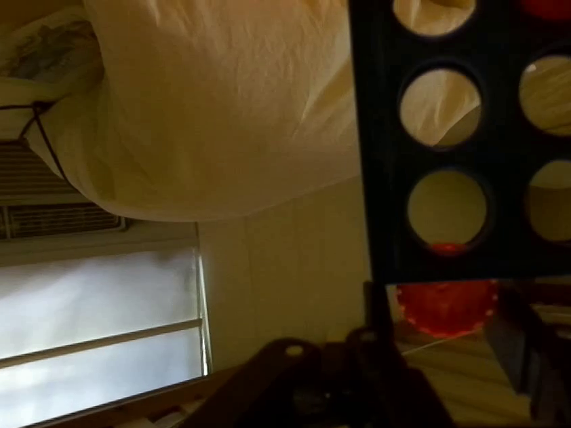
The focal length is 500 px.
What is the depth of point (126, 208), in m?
0.539
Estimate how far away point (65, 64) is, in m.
0.537
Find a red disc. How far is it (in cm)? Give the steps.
Location: (447, 306)
Edges: (402, 311), (495, 307)
Size in the image = sqrt((495 - 402)^2 + (311 - 307)^2) = 93 px
Real size: about 3.0 cm
Distance from the camera = focal length * real size / size in the image = 500 * 3.0 / 93 = 16.1 cm
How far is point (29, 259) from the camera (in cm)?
108.5
